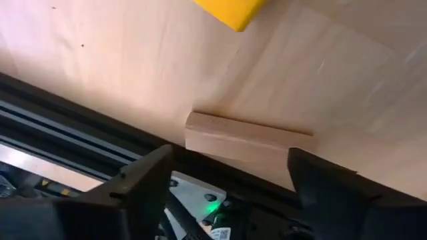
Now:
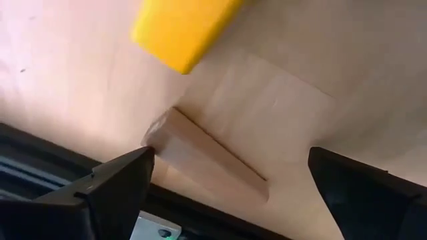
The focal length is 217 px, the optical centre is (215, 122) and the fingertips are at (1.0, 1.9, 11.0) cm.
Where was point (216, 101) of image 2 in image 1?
[261, 67]
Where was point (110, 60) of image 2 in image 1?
[161, 28]
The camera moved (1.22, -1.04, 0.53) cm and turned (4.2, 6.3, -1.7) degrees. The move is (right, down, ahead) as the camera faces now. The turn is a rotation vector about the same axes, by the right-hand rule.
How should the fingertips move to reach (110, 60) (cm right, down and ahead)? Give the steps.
In image 1: (161, 28)
Lens distortion: small
Corrected for the turn = (161, 28) rotated by (-4.2, -6.3, 1.7) degrees = (139, 42)
Parallax in x = 139 − 110 = 29 px
Pixels from centre = 139 − 215 = -76 px
Depth = (focal length × move right − pixels from centre × move ahead) / parallax = (217 × 1.22 − (-76) × 0.53) / 29 = (264.74 − (-40.28)) / 29 = 305.02 / 29 = 10.5 cm
Right of the camera = (x − centre x) × depth / focal length = (110 − 215) × 10.5 / 217 = -5.1 cm
Down from the camera = (y − centre y) × depth / focal length = (60 − 122) × 10.5 / 217 = -3.0 cm
Offset = (right, down, depth) − fingertips = (-5.1, -3.0, 10.5) − (1.0, 1.9, 11.0) = (-6.1, -4.9, -0.5) cm
Between the fingers? no
